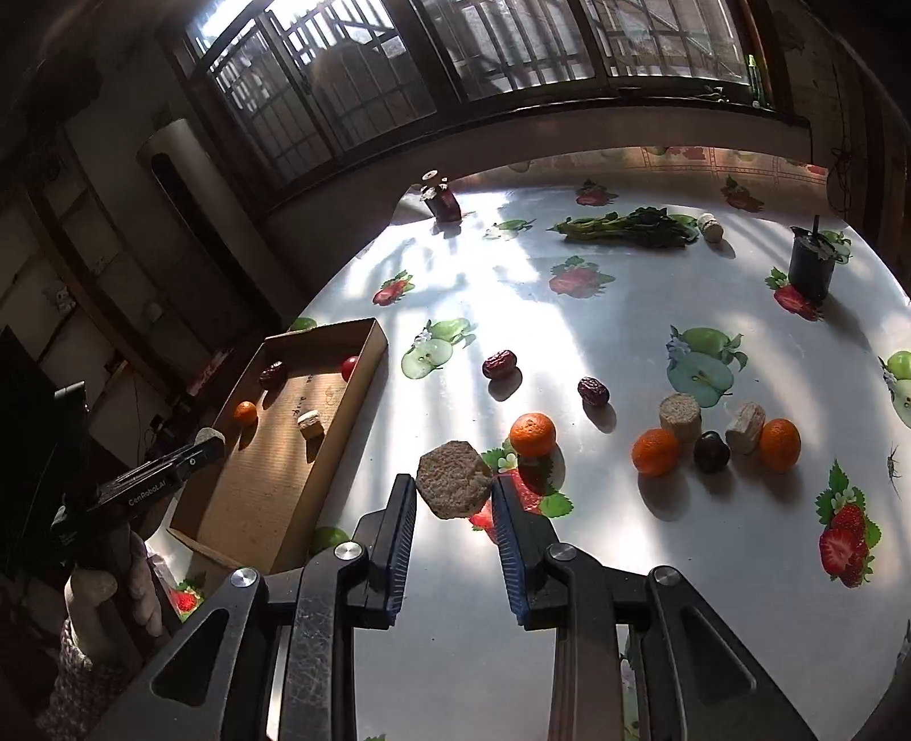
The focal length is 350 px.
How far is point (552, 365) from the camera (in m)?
0.29
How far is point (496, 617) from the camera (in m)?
0.18
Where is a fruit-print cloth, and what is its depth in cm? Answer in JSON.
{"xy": [569, 318], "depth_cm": 32.2}
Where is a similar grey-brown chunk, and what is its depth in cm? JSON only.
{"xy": [452, 477], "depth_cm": 11.8}
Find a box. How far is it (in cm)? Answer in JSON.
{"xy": [364, 365], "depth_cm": 35.6}
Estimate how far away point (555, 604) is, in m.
0.07
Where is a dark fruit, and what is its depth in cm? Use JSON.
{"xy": [711, 451], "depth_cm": 17.5}
